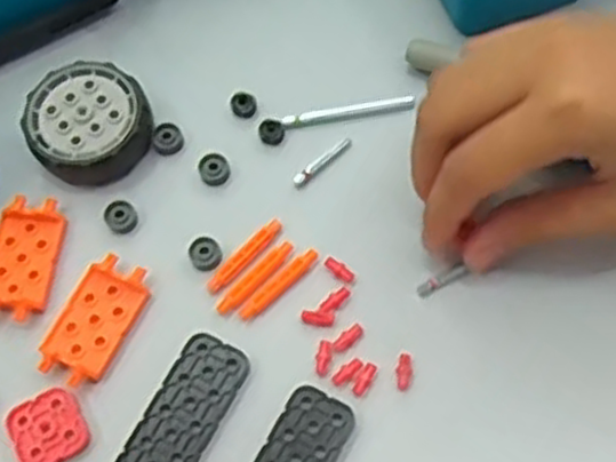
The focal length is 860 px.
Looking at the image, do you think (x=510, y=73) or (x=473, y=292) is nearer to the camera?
(x=510, y=73)

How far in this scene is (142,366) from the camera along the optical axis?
0.320 meters

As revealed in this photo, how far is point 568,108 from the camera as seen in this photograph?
0.258 meters

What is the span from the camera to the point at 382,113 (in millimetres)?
355

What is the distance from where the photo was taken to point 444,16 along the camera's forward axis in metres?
0.371

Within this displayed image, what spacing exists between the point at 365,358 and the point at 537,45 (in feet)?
0.418

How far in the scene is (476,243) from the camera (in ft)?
1.014

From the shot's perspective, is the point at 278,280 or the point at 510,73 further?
the point at 278,280

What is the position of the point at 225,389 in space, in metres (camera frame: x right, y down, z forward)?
(-0.030, 0.058, 0.315)

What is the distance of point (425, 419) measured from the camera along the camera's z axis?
0.307 meters

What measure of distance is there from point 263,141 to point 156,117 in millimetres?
47

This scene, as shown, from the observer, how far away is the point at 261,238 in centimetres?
33.5

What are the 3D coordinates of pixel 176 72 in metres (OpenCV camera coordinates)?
(-0.056, -0.067, 0.368)

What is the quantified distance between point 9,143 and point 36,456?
5.14 inches

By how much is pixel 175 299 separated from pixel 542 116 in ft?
0.505

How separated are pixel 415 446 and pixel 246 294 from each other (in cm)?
8.4

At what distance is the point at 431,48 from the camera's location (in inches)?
14.04

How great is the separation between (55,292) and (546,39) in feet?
0.670

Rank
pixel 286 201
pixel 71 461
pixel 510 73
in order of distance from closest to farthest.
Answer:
pixel 510 73
pixel 71 461
pixel 286 201

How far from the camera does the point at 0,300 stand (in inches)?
13.04

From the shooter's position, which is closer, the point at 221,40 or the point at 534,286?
the point at 534,286

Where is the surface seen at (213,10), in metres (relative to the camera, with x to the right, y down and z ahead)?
(-0.042, -0.098, 0.384)

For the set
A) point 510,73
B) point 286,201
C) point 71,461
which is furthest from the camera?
point 286,201
